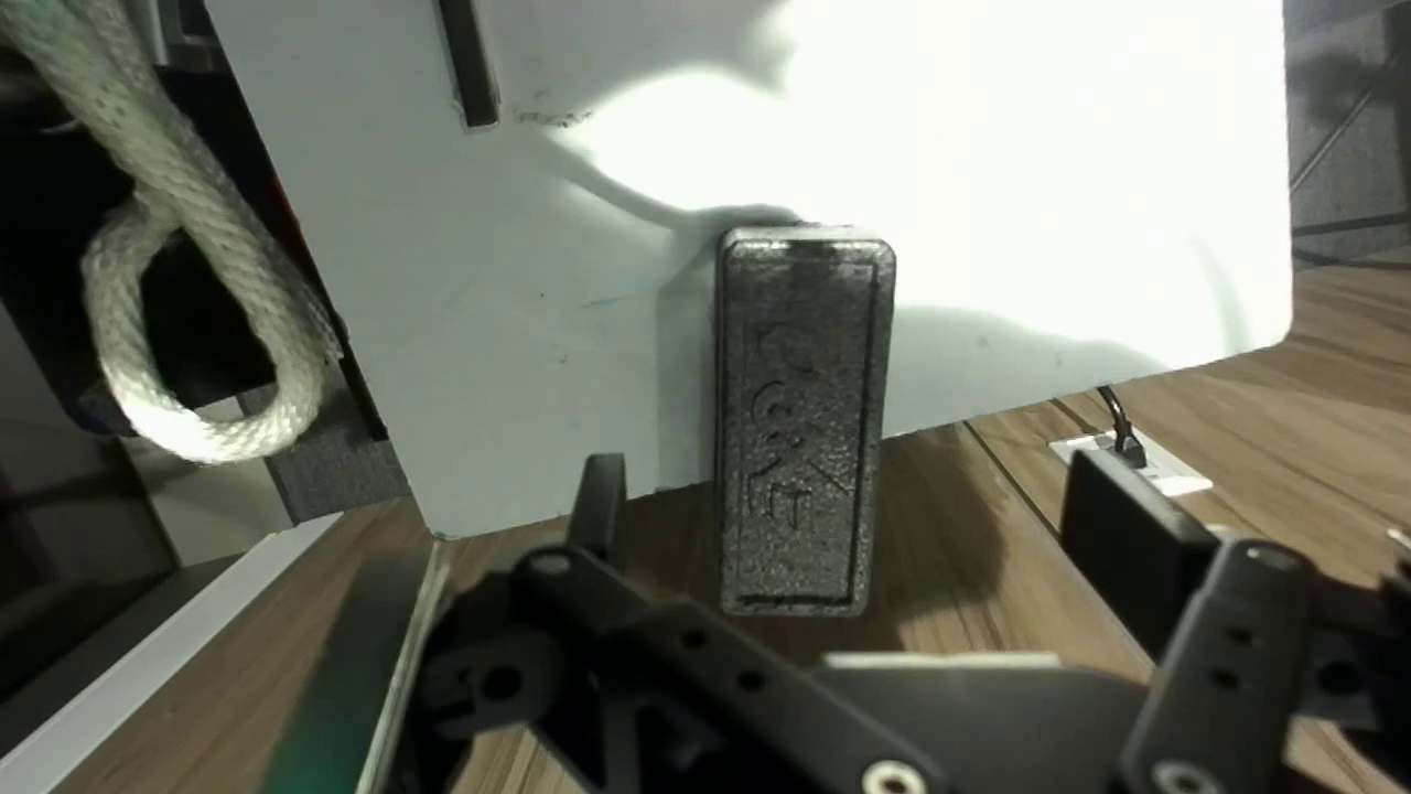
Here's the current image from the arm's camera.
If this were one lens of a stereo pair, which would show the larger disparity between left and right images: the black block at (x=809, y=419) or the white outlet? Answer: the black block
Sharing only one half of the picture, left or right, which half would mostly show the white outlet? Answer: right
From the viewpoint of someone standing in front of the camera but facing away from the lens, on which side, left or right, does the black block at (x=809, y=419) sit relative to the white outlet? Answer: left
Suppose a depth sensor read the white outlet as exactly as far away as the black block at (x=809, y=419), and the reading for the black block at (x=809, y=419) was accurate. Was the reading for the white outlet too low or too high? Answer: too low
